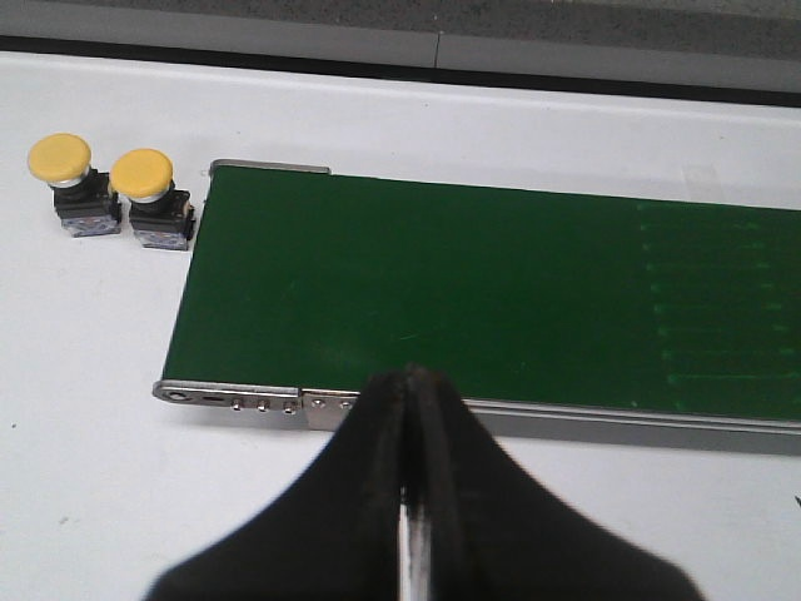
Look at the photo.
Q1. how wide would u say the yellow button at pixel (59, 157) is
Measure in millimeters. Answer in JSON.
A1. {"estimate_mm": 38}

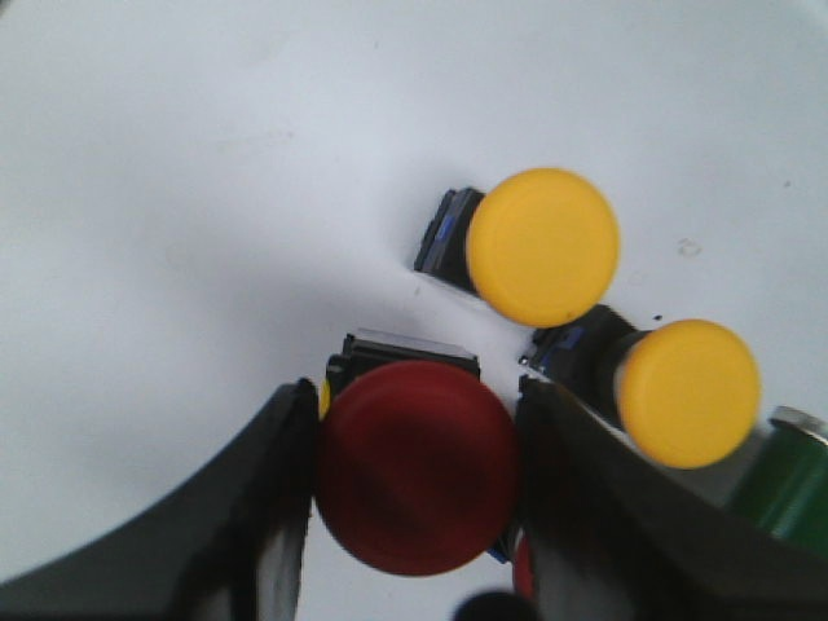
Q2. how wide would u say the red button at pixel (418, 472) is
Measure in millimeters. Answer in JSON.
A2. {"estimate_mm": 36}

